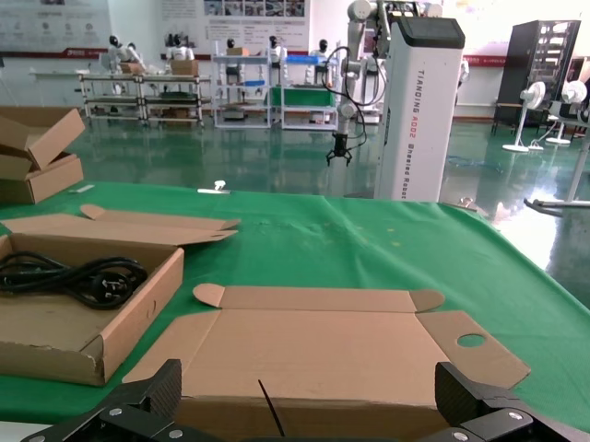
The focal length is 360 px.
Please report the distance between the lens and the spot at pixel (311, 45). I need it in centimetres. roughly 480.5 centimetres
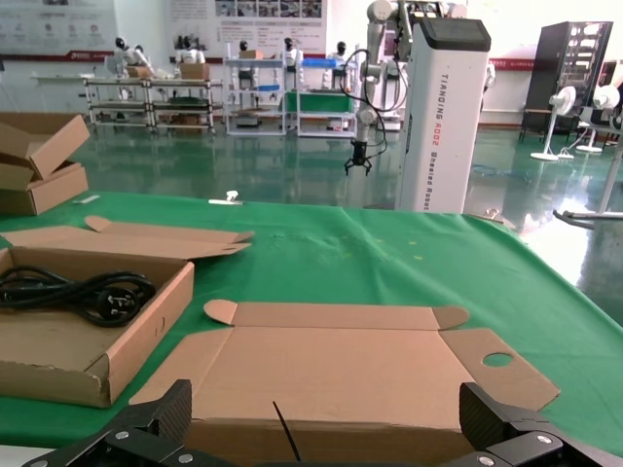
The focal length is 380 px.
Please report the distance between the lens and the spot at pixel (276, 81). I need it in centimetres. roughly 462.2 centimetres
